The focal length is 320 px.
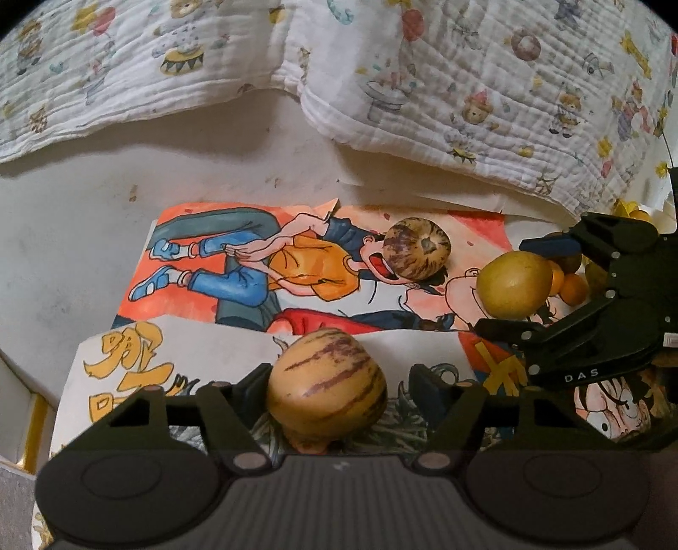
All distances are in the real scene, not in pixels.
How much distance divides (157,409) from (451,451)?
0.255 feet

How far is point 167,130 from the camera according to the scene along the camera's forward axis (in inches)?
8.72

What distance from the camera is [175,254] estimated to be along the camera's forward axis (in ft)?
0.72

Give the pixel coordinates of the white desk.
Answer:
(64, 237)

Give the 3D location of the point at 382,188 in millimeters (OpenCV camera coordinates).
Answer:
(37, -96, 277)

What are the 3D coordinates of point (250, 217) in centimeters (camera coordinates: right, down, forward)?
(-8.4, -6.9, 27.2)

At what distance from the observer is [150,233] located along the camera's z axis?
250 mm

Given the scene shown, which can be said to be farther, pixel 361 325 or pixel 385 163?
pixel 385 163

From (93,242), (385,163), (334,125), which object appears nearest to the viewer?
(334,125)

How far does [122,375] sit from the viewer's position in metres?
0.13

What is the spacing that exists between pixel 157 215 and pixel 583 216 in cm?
40.0

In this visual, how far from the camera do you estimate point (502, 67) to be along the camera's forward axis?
0.638 feet

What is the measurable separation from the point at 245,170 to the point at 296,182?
0.162 feet

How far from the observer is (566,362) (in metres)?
0.14

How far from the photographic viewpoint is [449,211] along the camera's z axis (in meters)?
0.33

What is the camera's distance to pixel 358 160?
0.25 meters

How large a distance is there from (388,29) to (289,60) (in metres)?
0.09

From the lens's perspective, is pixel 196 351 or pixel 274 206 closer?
pixel 196 351
